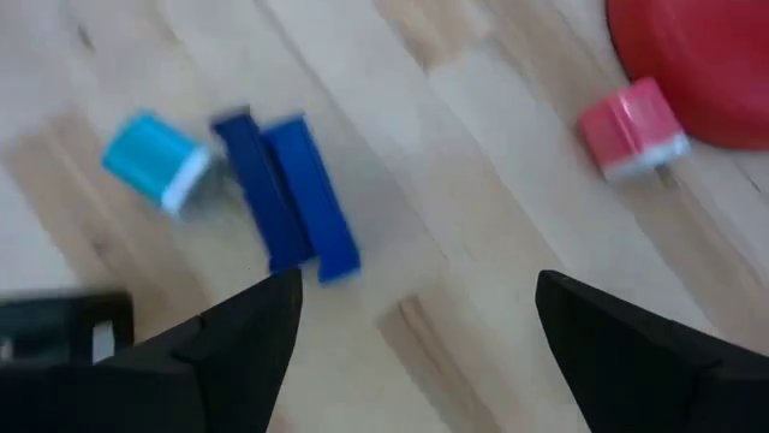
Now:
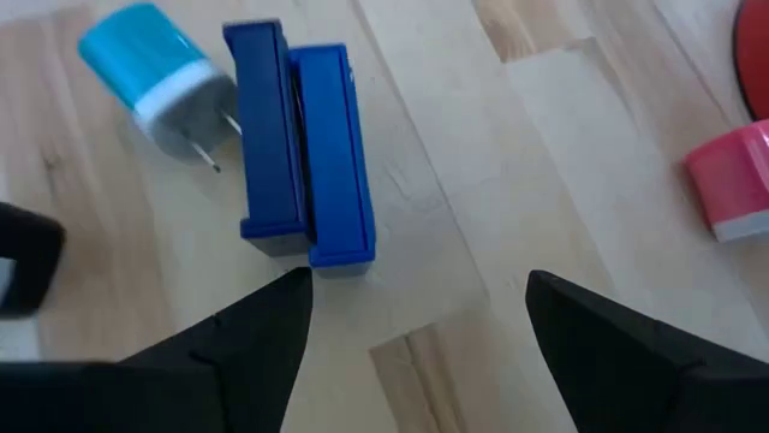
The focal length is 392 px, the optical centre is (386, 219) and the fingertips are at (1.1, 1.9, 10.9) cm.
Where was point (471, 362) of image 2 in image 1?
[445, 310]
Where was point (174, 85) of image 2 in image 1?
[186, 177]
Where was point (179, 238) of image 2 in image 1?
[215, 278]
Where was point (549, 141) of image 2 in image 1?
[473, 129]
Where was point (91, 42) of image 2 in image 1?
[113, 159]
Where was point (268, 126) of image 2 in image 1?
[266, 196]
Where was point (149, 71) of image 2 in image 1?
[163, 169]
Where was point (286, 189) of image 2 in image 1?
[291, 236]
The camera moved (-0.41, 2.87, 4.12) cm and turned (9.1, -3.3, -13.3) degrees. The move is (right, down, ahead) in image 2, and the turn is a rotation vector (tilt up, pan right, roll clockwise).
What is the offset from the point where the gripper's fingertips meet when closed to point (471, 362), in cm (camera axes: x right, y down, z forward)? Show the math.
Same point in image 1: (445, 310)
Lens distortion: small
With the camera's turn undone = (445, 310) rotated by (-9.1, 3.3, 13.3) degrees = (440, 394)
Parallax in y = 394 - 362 = 32 px
Pixels from centre = 394 - 219 = 175 px
Depth = (focal length * move down - pixels from centre * move ahead) / parallax = (392 * 2.87 - 175 * 4.12) / 32 = (1125.04 - 721) / 32 = 404.04 / 32 = 12.6 cm
Right of the camera = (x - centre x) * depth / focal length = (471 - 386) * 12.6 / 392 = 2.7 cm
Down from the camera = (y - centre y) * depth / focal length = (362 - 219) * 12.6 / 392 = 4.6 cm
Offset = (right, down, depth) - fingertips = (2.7, 4.6, 12.6) - (1.1, 1.9, 10.9) = (1.6, 2.7, 1.7) cm
Between the fingers? no
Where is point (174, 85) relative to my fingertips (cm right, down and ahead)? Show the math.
Same point in image 1: (186, 177)
Lens distortion: small
With the camera's turn undone = (186, 177) rotated by (-9.1, 3.3, 13.3) degrees = (223, 199)
Parallax in y = 199 - 85 = 114 px
Pixels from centre = 199 - 219 = -20 px
Depth = (focal length * move down - pixels from centre * move ahead) / parallax = (392 * 2.87 - (-20) * 4.12) / 114 = (1125.04 - (-82.4)) / 114 = 1207.44 / 114 = 10.6 cm
Right of the camera = (x - centre x) * depth / focal length = (174 - 386) * 10.6 / 392 = -5.7 cm
Down from the camera = (y - centre y) * depth / focal length = (85 - 219) * 10.6 / 392 = -3.6 cm
Offset = (right, down, depth) - fingertips = (-5.7, -3.6, 10.6) - (1.1, 1.9, 10.9) = (-6.8, -5.5, -0.3) cm
Between the fingers? no
